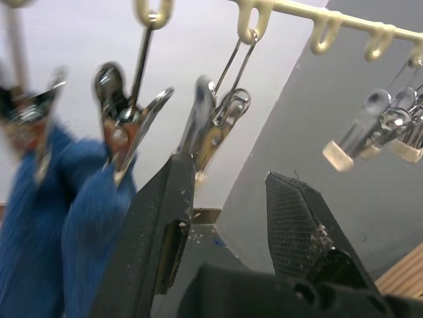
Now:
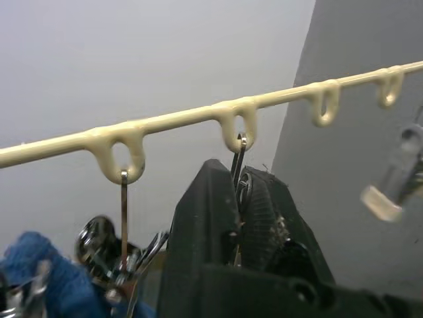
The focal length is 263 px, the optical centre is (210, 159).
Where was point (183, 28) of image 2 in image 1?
out of view
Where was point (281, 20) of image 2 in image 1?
out of view
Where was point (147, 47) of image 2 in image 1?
out of view
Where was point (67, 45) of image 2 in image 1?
out of view
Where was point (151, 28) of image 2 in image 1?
out of view
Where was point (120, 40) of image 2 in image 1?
out of view
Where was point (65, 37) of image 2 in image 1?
out of view
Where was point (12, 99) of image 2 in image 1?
out of view
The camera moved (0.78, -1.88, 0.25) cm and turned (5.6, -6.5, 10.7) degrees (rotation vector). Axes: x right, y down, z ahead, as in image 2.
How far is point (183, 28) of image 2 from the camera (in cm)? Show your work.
Same point in image 1: out of view, so can't triangulate
Estimated depth ≈ 54.5 cm
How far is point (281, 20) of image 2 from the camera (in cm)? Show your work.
Same point in image 1: out of view, so can't triangulate
Estimated depth ≈ 61.3 cm
